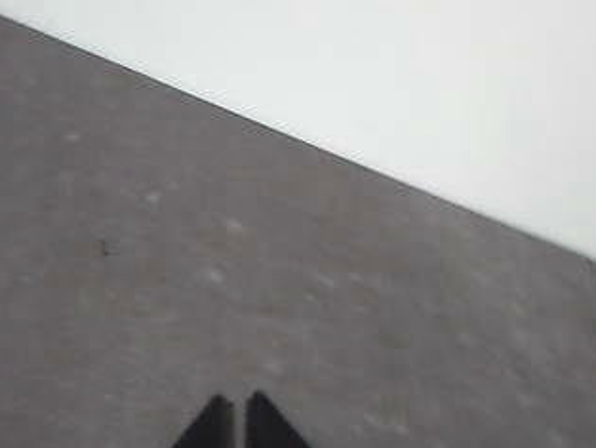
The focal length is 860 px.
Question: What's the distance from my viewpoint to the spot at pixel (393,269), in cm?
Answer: Around 69.3 centimeters.

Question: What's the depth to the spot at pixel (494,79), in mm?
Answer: Around 787 millimeters.

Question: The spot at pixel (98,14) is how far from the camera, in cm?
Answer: Around 72.1 centimeters.

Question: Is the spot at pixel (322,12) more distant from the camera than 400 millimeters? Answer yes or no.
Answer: Yes.

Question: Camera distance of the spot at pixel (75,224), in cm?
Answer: Around 53.6 centimeters.

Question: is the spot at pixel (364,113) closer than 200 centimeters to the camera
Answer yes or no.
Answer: Yes.

